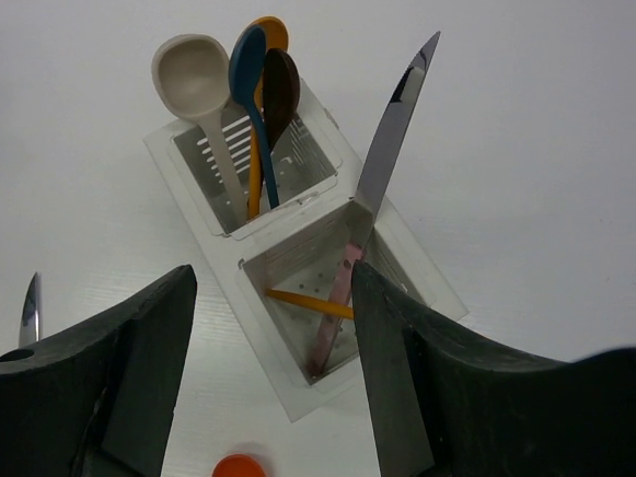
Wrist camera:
Wiping the photo from its right edge toward its left edge, which gets reached sooner, the silver knife @ 389,137 or the blue spoon @ 247,56? the silver knife
If one person said the blue spoon @ 247,56 is left of the silver knife @ 389,137 and another said the silver knife @ 389,137 is left of the blue spoon @ 247,56, which claim would be wrong, the second claim or the first claim? the second claim
Counting pixel rows from the top of the image, which of the blue spoon @ 247,56 or the silver knife @ 389,137 has the higher row index? the silver knife
